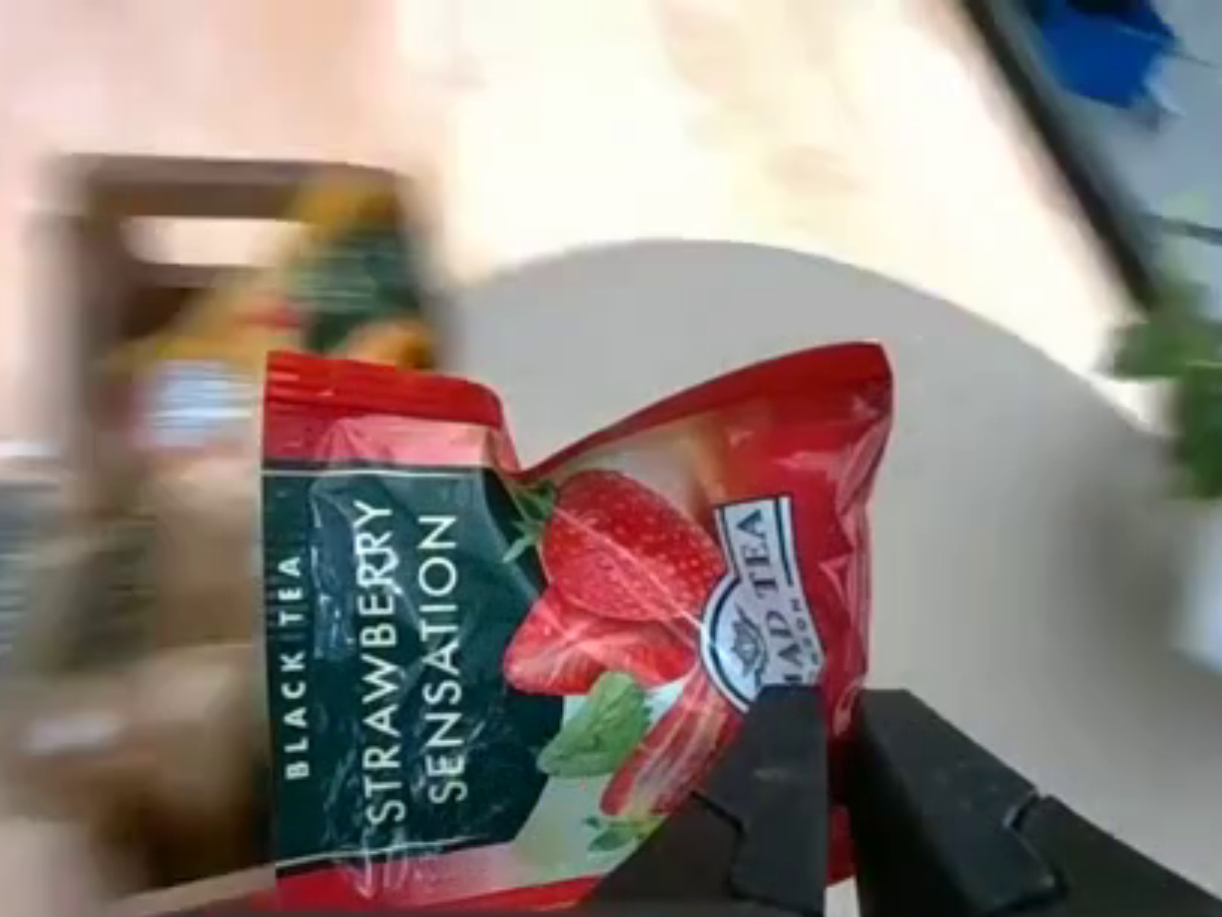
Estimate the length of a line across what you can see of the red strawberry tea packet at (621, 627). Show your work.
Physical size ~ 6.5 cm
Opposite edges: (268, 633), (867, 623)
Apparent size = sqrt((867 - 268)**2 + (633 - 623)**2) = 599 px
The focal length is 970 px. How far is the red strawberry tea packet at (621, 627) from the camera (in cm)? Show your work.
Distance from the camera = focal length * physical size / apparent size = 970 * 6.5 / 599 = 10.5 cm
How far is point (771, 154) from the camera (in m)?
0.413
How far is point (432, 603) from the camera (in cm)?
10.5
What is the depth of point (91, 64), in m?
0.306
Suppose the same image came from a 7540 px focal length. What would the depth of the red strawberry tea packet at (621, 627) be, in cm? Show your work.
Distance from the camera = focal length * physical size / apparent size = 7540 * 6.5 / 599 = 81.8 cm
